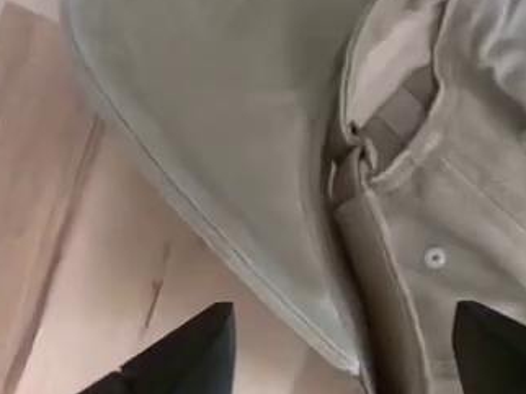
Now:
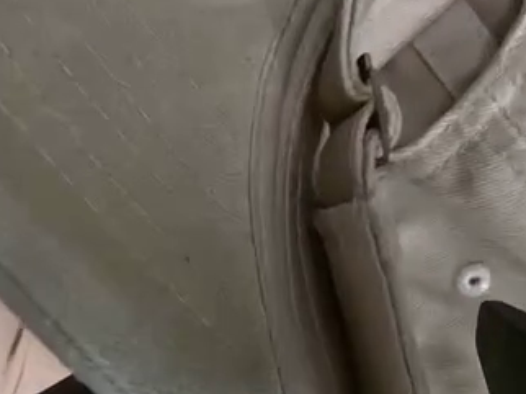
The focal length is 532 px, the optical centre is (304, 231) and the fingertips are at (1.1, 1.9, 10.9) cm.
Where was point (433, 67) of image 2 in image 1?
[390, 127]
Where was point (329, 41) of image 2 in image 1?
[333, 117]
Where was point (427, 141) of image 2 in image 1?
[393, 168]
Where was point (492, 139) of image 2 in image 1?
[431, 164]
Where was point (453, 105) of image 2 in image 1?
[405, 147]
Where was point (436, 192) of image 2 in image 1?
[403, 197]
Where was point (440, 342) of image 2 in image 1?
[420, 295]
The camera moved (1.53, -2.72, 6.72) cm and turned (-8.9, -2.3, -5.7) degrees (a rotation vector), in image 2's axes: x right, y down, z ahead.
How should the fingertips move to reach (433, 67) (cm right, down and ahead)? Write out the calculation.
Same point in image 1: (390, 127)
Lens distortion: small
With the camera's turn undone = (390, 127) rotated by (8.9, 2.3, 5.7) degrees = (431, 48)
Shift in y = 48 - 67 = -19 px
Pixels from centre = 48 - 231 = -183 px
Depth = (focal length · move down - pixels from centre · move ahead) / shift = (532 · (-2.72) - (-183) · 6.72) / (-19) = (-1447.04 - (-1229.76)) / (-19) = -217.28 / (-19) = 11.4 cm
Right of the camera = (x - centre x) · depth / focal length = (433 - 304) · 11.4 / 532 = 2.8 cm
Down from the camera = (y - centre y) · depth / focal length = (67 - 231) · 11.4 / 532 = -3.5 cm
From the fingertips = (right, down, depth) - fingertips = (2.8, -3.5, 11.4) - (1.1, 1.9, 10.9) = (1.7, -5.4, 0.5) cm
Between the fingers? no
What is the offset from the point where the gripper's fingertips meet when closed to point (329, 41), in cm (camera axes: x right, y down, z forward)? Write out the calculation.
Same point in image 1: (333, 117)
Lens distortion: small
With the camera's turn undone = (333, 117) rotated by (8.9, 2.3, 5.7) degrees = (372, 31)
Shift in x = 372 - 329 = 43 px
Pixels from centre = 372 - 304 = 68 px
Depth = (focal length · move right - pixels from centre · move ahead) / shift = (532 · 1.53 - 68 · 6.72) / 43 = (813.96 - 456.96) / 43 = 357 / 43 = 8.3 cm
Right of the camera = (x - centre x) · depth / focal length = (329 - 304) · 8.3 / 532 = 0.4 cm
Down from the camera = (y - centre y) · depth / focal length = (41 - 231) · 8.3 / 532 = -3.0 cm
From the fingertips = (right, down, depth) - fingertips = (0.4, -3.0, 8.3) - (1.1, 1.9, 10.9) = (-0.7, -4.9, -2.6) cm
Between the fingers? no
